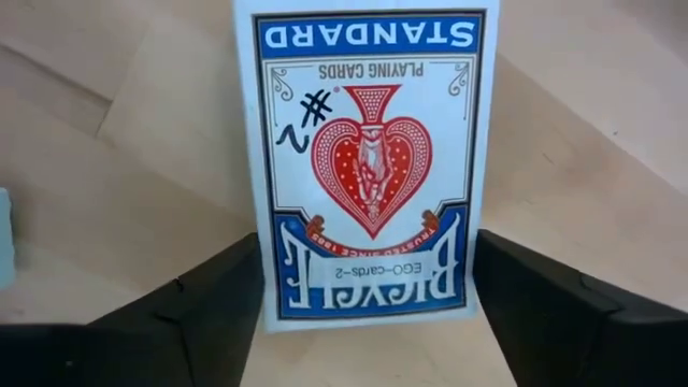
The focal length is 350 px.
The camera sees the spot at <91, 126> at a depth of 10.5 centimetres.
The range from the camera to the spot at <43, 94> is 10.1 centimetres.
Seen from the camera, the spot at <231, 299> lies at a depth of 7.8 centimetres.
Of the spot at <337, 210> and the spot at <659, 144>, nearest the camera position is the spot at <337, 210>.
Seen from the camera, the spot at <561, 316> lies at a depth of 6.8 centimetres.
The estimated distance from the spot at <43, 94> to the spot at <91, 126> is 1.5 centimetres.
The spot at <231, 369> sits 7.9 centimetres from the camera.
